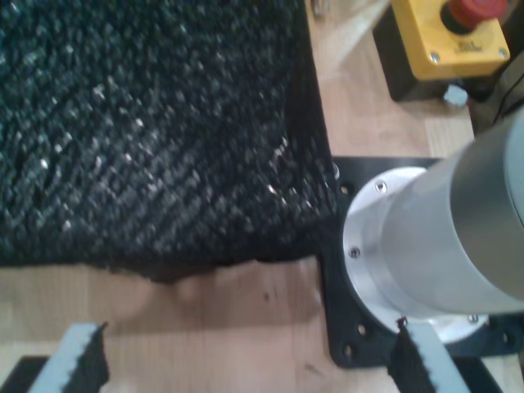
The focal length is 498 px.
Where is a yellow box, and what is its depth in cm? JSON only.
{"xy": [446, 31], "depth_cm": 34.6}
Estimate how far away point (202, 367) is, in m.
0.319
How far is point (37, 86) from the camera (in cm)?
24.1
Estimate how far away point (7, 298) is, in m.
0.303
